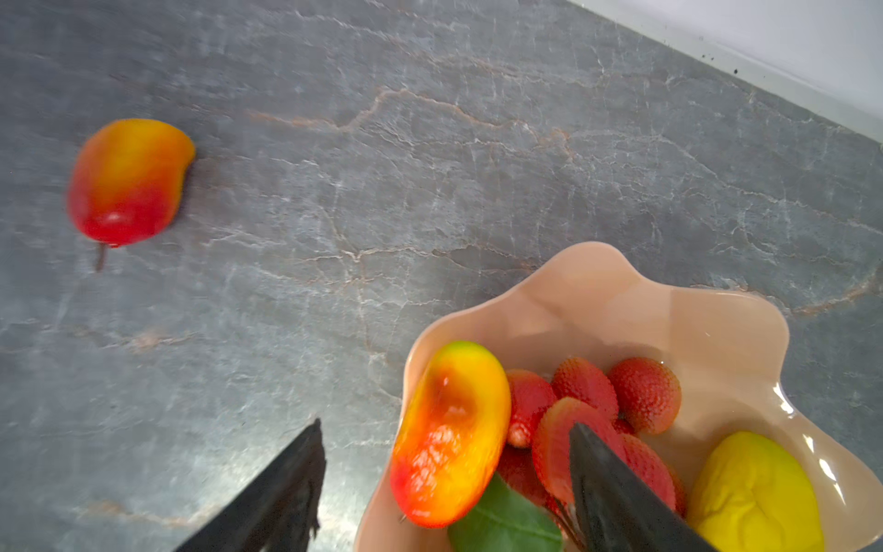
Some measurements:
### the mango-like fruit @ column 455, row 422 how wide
My estimate is 46 millimeters.

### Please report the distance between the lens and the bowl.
187 millimeters or so.

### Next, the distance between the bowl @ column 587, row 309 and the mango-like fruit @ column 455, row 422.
~105 millimeters

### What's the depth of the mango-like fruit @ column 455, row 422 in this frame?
133 millimeters, roughly.

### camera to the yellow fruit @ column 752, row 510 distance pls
Its depth is about 148 millimeters.

